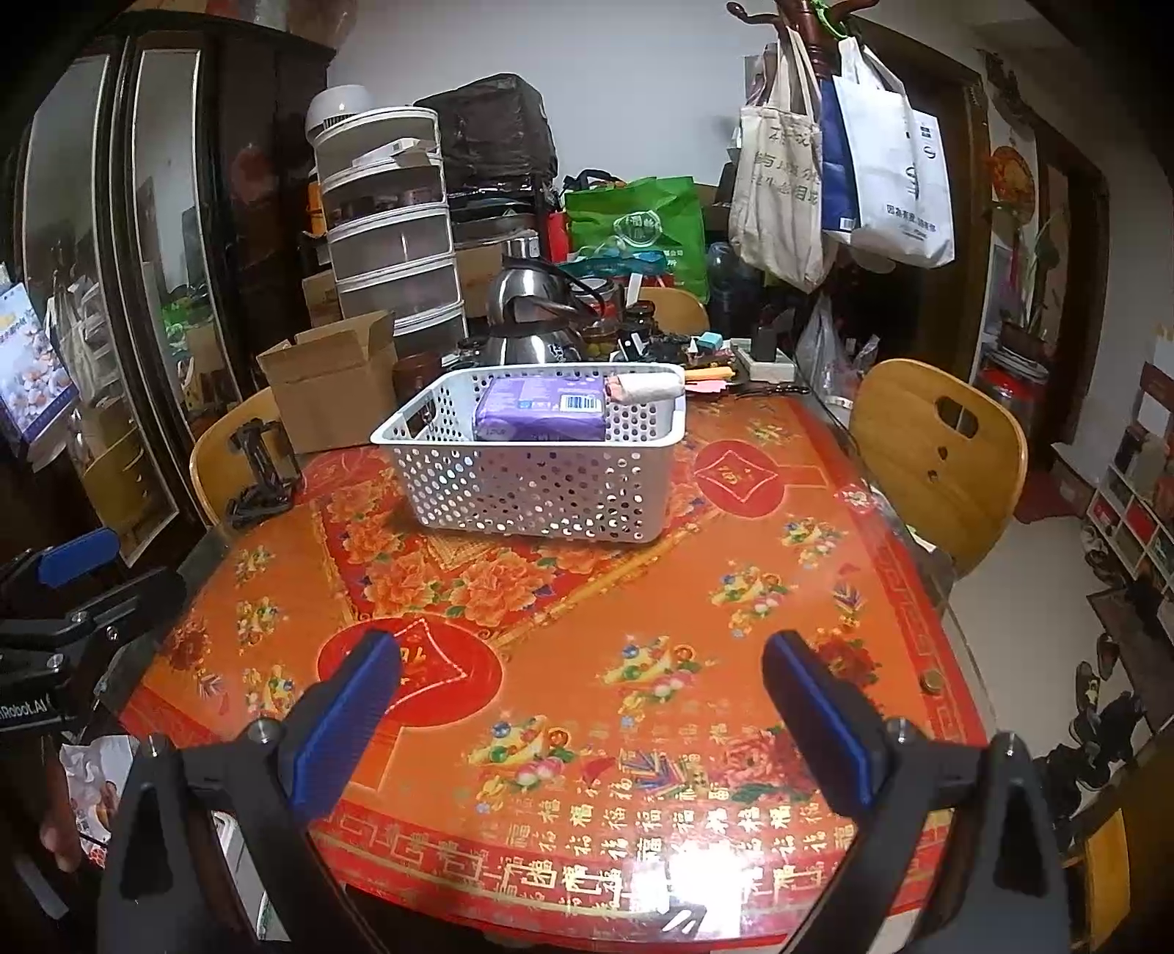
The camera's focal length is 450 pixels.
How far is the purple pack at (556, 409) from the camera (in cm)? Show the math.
Real size ≈ 11.5 cm
Opposite edges: (477, 409), (606, 409)
Size in the image = 606 - 477 = 129 px
Distance from the camera = focal length * real size / size in the image = 450 * 11.5 / 129 = 40.1 cm
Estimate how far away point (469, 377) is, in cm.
55.7
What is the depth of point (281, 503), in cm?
53.9
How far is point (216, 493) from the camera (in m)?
0.565
